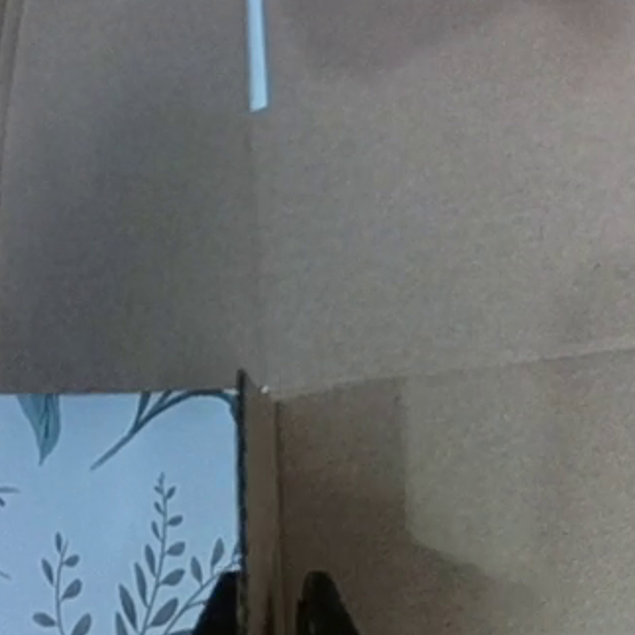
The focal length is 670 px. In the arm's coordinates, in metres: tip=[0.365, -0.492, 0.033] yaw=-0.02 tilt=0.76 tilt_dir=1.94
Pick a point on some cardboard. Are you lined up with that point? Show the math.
Cardboard: at (547, 246)
Spot straight below the gripper: (327, 568)
Offset right in the image ≈ 0.044 m
Offset up in the image ≈ 0.060 m
Image right, in the arm's axes = (cos(yaw), sin(yaw)) = (cos(-0.02), sin(-0.02)) = (1.000, -0.020)
Image up, in the arm's axes = (-sin(yaw), cos(yaw)) = (0.020, 1.000)
Move = offset right × image right + offset up × image up = 0.044 × (1.000, -0.020) + 0.060 × (0.020, 1.000) = (0.045, 0.059) m
Target = tip + move = (0.365, -0.492) + (0.045, 0.059) = (0.410, -0.433) m
Distance to move = √(0.045² + 0.059²) = 0.074 m
Lined up (within 0.02 m)? 0.074 ≥ 0.02, so no
